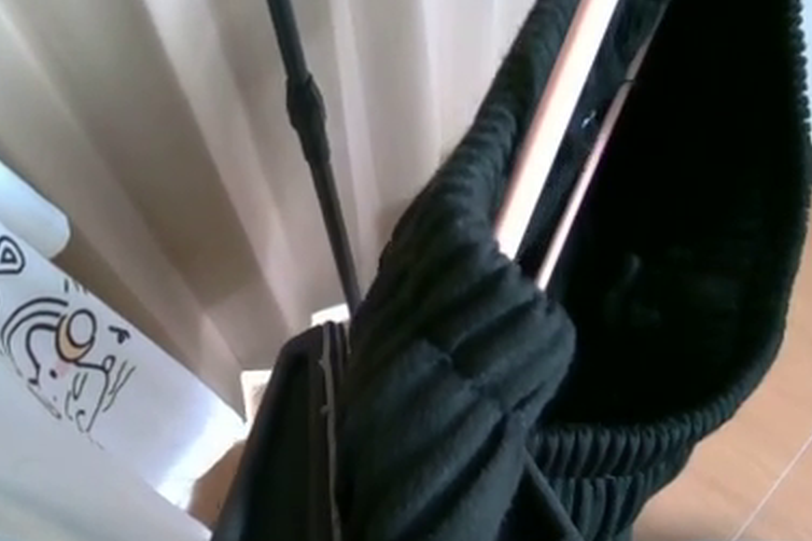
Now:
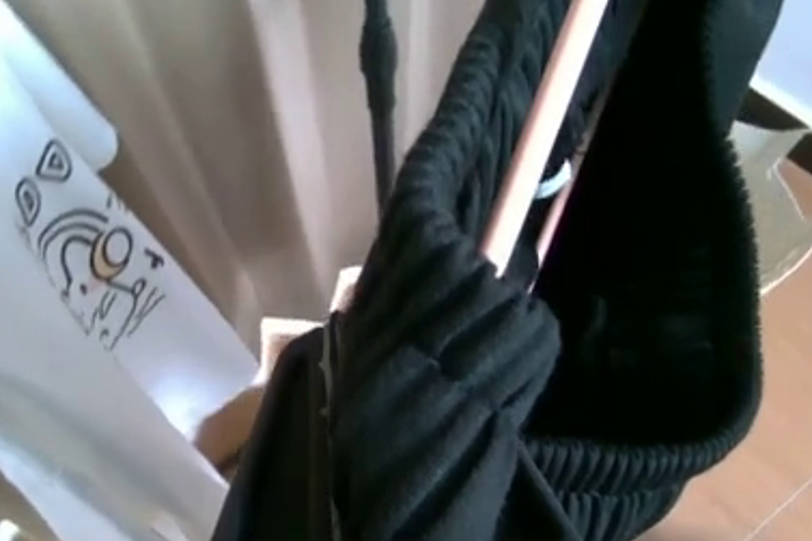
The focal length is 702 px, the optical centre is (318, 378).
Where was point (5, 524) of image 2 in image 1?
out of view
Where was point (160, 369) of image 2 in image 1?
[140, 441]
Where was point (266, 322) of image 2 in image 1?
[245, 375]
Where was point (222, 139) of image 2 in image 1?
[173, 206]
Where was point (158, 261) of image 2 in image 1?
[124, 335]
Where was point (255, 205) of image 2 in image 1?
[215, 264]
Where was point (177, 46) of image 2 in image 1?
[116, 126]
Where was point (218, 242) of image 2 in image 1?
[185, 305]
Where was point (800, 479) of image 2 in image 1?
[790, 451]
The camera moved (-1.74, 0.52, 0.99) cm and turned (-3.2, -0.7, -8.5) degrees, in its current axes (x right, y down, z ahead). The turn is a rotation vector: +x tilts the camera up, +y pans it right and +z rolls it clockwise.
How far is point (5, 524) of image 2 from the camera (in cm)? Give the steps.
Same point in image 1: out of view, so can't triangulate
Depth by eye ≈ 135.3 cm
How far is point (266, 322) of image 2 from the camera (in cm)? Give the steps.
Same point in image 1: (245, 375)
Lens distortion: small
With the camera's turn undone = (245, 375) rotated by (3.2, 0.7, 8.5) degrees = (258, 326)
Shift in x = 258 - 266 = -8 px, too small to triangulate
Depth by eye ≈ 135.1 cm
